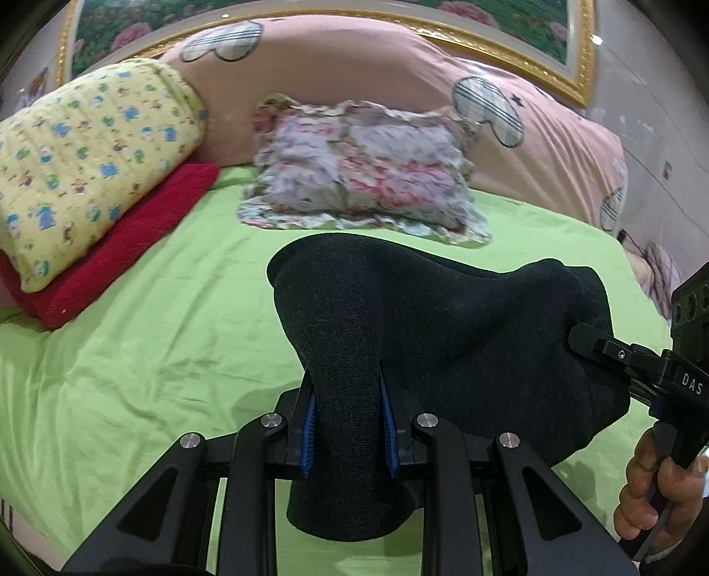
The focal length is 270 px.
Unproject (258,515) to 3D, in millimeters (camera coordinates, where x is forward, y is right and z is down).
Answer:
(43, -20, 48)

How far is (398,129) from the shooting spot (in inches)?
16.70

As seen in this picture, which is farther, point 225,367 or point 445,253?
point 445,253

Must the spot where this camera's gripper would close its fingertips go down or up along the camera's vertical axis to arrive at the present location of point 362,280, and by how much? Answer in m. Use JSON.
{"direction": "up", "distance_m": 0.043}

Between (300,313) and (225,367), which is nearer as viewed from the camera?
(300,313)

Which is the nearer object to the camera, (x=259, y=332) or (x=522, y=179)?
(x=259, y=332)

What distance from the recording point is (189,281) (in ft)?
1.045

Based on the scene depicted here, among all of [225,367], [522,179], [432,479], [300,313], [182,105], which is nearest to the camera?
[432,479]

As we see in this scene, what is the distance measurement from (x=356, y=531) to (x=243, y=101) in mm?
650

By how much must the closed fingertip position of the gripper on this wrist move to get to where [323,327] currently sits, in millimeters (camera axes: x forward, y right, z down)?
(-23, -10, -23)

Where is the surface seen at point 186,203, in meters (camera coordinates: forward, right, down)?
(0.425, -0.305, -0.177)

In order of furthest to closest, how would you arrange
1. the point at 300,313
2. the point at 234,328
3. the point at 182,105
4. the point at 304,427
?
the point at 182,105 → the point at 234,328 → the point at 300,313 → the point at 304,427

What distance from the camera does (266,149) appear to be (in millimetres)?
483

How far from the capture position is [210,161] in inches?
20.35

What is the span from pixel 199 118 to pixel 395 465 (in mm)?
671

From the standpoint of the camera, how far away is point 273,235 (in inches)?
16.33

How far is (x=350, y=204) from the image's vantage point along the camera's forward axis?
1.476 feet

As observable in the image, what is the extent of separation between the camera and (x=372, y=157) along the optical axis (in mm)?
429

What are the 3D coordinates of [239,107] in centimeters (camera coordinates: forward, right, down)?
(43.9, -23.1, -40.1)

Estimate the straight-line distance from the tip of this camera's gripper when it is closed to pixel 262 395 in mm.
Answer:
140

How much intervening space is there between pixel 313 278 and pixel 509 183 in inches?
24.99

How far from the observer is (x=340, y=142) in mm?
432

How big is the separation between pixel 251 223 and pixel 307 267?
352mm

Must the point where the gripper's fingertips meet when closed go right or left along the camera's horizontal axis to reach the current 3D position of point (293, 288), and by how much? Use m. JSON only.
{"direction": "left", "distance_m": 0.026}

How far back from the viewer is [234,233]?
0.408 metres

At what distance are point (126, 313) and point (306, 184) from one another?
0.349m

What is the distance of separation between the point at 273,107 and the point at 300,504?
61.1 centimetres
